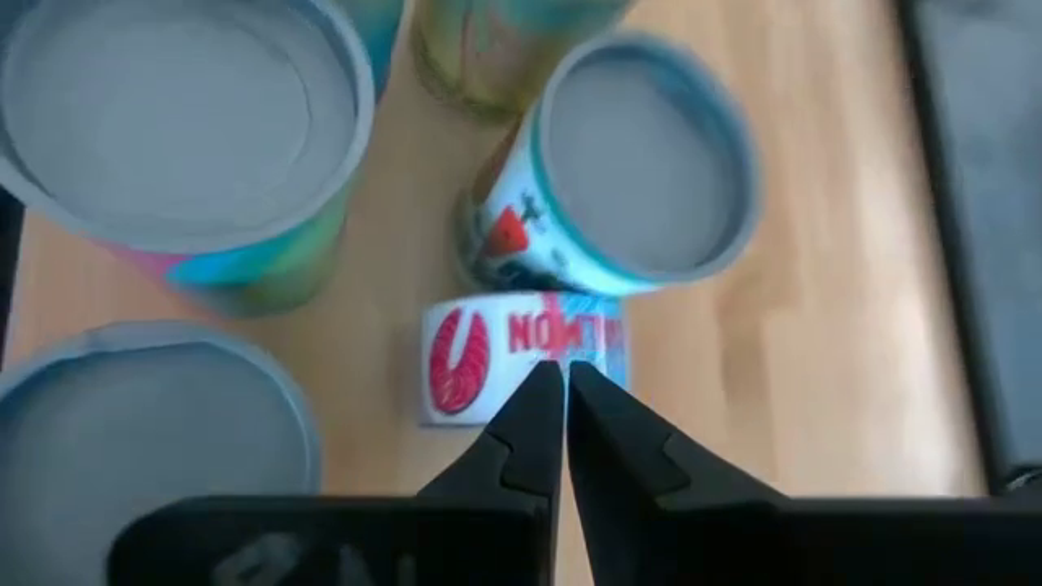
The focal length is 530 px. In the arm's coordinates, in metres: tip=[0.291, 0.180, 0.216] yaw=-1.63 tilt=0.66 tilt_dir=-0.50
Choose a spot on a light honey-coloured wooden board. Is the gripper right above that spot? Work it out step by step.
Light honey-coloured wooden board: at (831, 352)
Where the gripper would land: (418, 402)
Gap right in the picture ≈ 0.354 m
Gap up in the picture ≈ 0.046 m
Picture right, in the arm's axes = (cos(yaw), sin(yaw)) = (cos(-1.63), sin(-1.63)) = (-0.059, -0.998)
Picture up, in the arm's axes = (-sin(yaw), cos(yaw)) = (0.998, -0.059)
Move = gap right × picture right + gap up × picture up = 0.354 × (-0.059, -0.998) + 0.046 × (0.998, -0.059) = (0.025, -0.356) m
Target = tip + move = (0.291, 0.180) + (0.025, -0.356) = (0.316, -0.176) m
Distance to move = √(0.025² + (-0.356)²) = 0.357 m
Lined up (within 0.02 m)? 0.357 ≥ 0.02, so no
